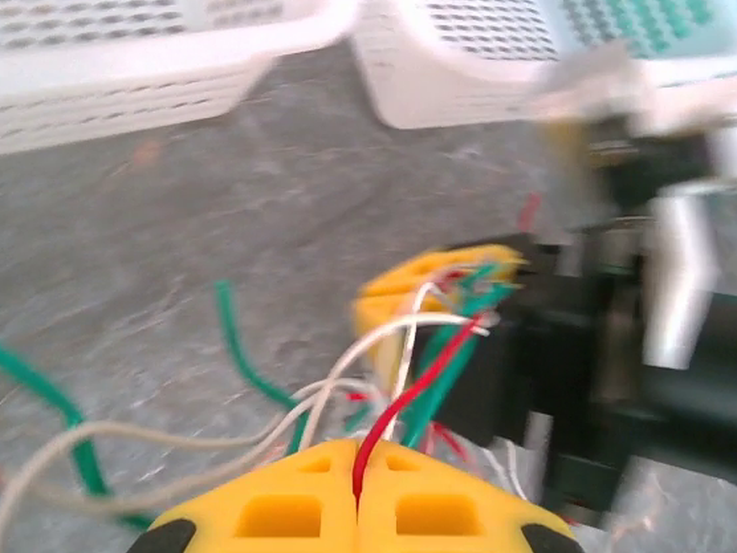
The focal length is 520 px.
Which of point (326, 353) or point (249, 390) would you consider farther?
point (326, 353)

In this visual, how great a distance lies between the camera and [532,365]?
0.534 feet

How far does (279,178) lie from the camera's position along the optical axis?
0.296 meters

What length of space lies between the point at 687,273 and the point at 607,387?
3.4 cm

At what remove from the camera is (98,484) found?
217mm

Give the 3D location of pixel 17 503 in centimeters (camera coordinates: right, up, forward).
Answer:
(-14.2, -9.2, 20.5)

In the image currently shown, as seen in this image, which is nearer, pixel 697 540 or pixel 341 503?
pixel 341 503

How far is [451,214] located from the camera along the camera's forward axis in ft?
1.098

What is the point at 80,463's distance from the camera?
0.217 meters

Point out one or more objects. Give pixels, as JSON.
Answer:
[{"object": "thin cables", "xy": [416, 393]}]

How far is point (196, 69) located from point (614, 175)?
14.0 cm

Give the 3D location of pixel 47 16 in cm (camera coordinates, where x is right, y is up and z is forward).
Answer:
(-17.0, 13.7, 26.6)

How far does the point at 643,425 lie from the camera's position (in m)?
0.127

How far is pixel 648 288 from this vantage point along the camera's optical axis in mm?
146

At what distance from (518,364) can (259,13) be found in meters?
0.214

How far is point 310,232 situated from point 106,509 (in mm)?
165

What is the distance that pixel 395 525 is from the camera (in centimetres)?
6.5

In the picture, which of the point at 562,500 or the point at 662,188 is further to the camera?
the point at 562,500
